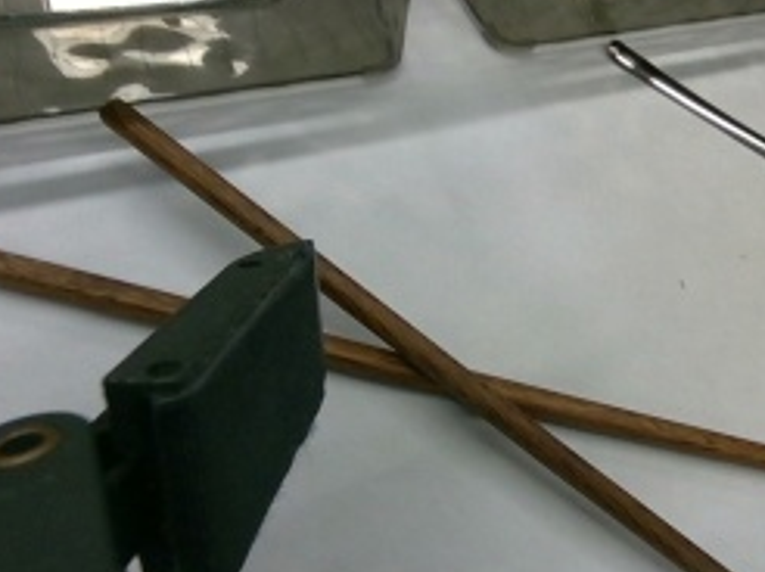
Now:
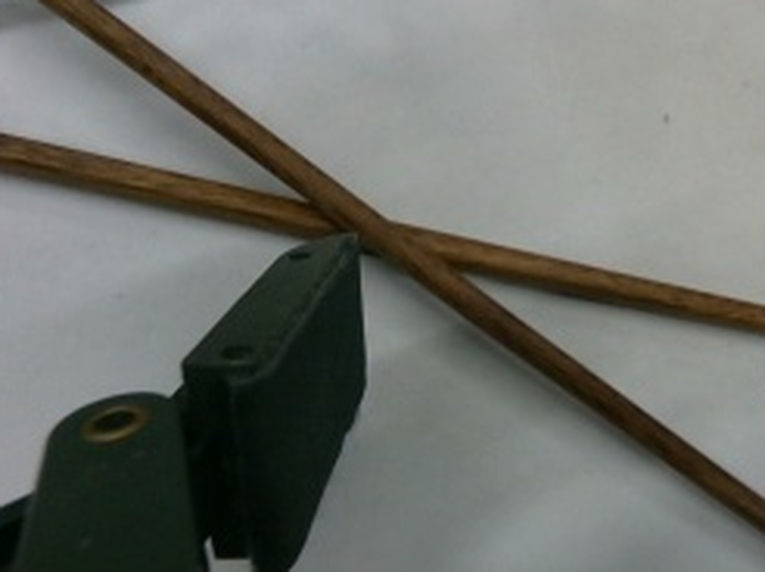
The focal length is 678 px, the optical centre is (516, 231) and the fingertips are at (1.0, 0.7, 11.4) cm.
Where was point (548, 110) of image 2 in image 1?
[585, 274]
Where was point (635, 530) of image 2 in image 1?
out of view
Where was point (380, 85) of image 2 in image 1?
[444, 249]
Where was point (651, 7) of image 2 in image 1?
[662, 191]
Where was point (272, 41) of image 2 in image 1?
[349, 208]
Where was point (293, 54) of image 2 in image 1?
[369, 220]
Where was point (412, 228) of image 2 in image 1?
[481, 375]
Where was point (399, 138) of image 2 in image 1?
[463, 295]
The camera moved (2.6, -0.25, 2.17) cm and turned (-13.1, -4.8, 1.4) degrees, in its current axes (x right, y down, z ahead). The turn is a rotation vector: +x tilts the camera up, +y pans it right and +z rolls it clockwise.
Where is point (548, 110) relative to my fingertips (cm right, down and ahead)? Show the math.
In image 1: (585, 274)
Lens distortion: small
With the camera's turn undone = (585, 274) rotated by (13.1, 4.8, -1.4) degrees = (644, 115)
Parallax in x = 644 - 548 = 96 px
Pixels from centre = 644 - 516 = 128 px
Depth = (focal length * move right - pixels from centre * move ahead) / parallax = (678 * 2.6 - 128 * 2.17) / 96 = (1762.8 - 277.76) / 96 = 1485.04 / 96 = 15.5 cm
Right of the camera = (x - centre x) * depth / focal length = (548 - 516) * 15.5 / 678 = 0.7 cm
Down from the camera = (y - centre y) * depth / focal length = (110 - 231) * 15.5 / 678 = -2.8 cm
From the fingertips = (right, down, depth) - fingertips = (0.7, -2.8, 15.5) - (1.0, 0.7, 11.4) = (-0.3, -3.5, 4.1) cm
Would closing now pinch that exact spot? no
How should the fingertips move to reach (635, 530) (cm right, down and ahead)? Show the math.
In image 1: out of view, so can't triangulate
Depth ≈ 12.1 cm
Right of the camera = (x - centre x) * depth / focal length = (635 - 516) * 12.1 / 678 = 2.1 cm
Down from the camera = (y - centre y) * depth / focal length = (530 - 231) * 12.1 / 678 = 5.3 cm
From the fingertips = (right, down, depth) - fingertips = (2.1, 5.3, 12.1) - (1.0, 0.7, 11.4) = (1.1, 4.6, 0.7) cm
Would closing now pinch that exact spot? no
